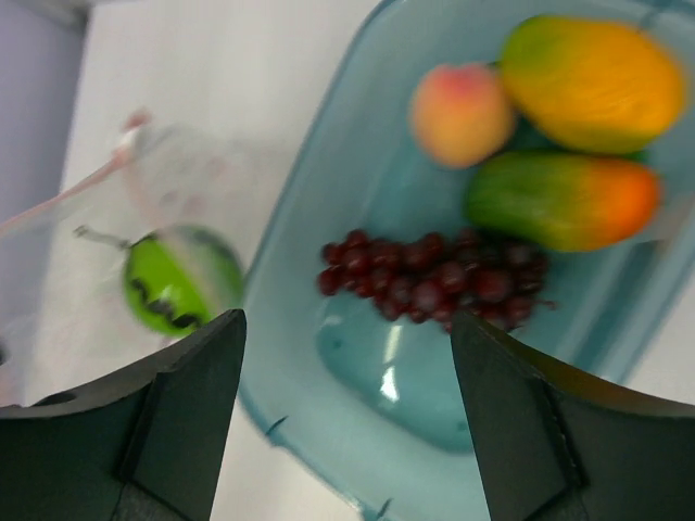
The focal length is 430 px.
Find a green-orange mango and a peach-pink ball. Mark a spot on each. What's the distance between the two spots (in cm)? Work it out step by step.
Green-orange mango: at (559, 199), depth ~ 26.6 cm
Peach-pink ball: at (462, 112), depth ~ 28.5 cm
Gap in the image plane ~ 8.4 cm
Depth gap = 28.5 - 26.6 = 1.9 cm
Total distance = sqrt(gap in the image plane**2 + depth gap**2) = sqrt(8.4**2 + 1.9**2) = 8.6 cm
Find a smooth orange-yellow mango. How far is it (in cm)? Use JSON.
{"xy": [592, 81], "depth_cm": 23.2}
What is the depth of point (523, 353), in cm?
10.2
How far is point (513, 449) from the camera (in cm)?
9.5
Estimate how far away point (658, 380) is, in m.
0.29
